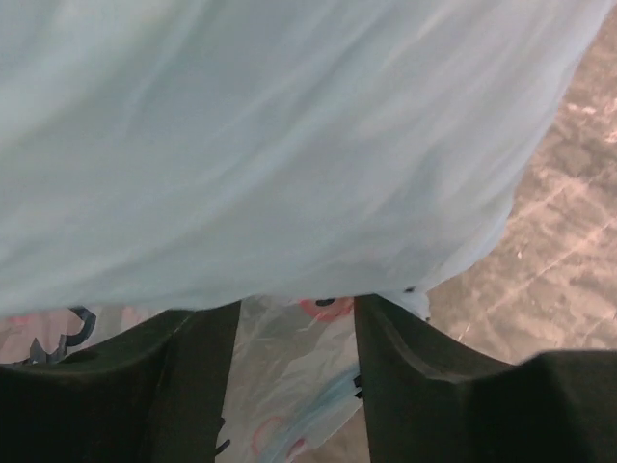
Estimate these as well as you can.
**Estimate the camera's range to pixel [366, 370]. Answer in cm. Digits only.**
11.1

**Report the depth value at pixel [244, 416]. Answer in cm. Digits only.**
15.4

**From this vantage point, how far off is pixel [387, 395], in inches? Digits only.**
3.3

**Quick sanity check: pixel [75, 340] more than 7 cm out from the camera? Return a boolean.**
True

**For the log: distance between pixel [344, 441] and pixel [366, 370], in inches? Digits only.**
2.9

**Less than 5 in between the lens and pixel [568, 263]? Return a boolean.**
False

